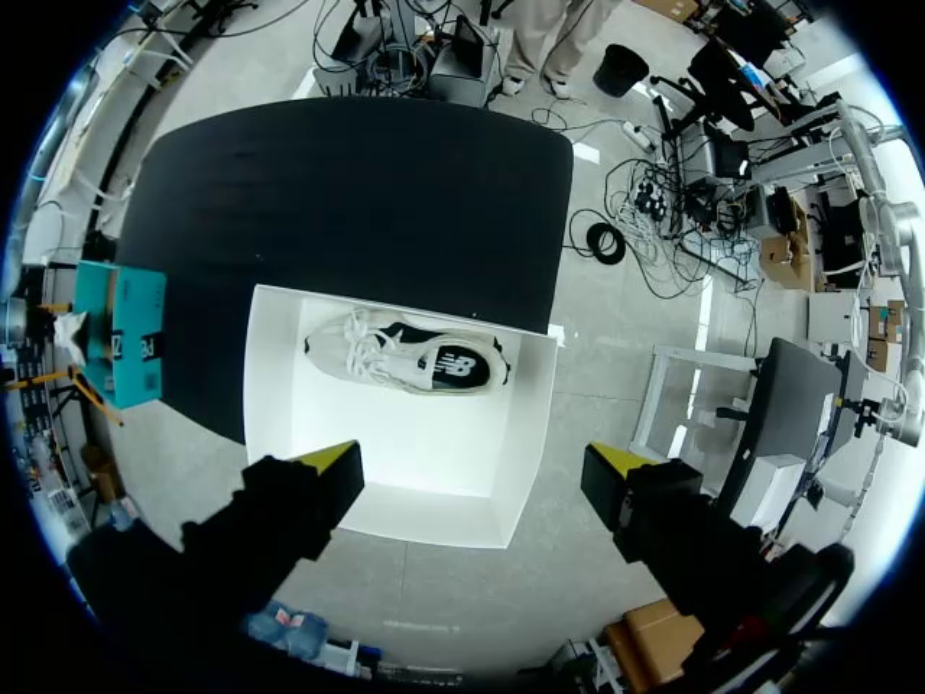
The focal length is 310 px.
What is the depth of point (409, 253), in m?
0.455
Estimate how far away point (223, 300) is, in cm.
43.1
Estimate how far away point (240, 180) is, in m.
0.414
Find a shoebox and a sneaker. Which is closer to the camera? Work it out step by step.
Shoebox: pixel (451, 463), depth ≈ 48.2 cm
Sneaker: pixel (377, 347), depth ≈ 38.4 cm
Comparison: 38.4 < 48.2
Answer: sneaker
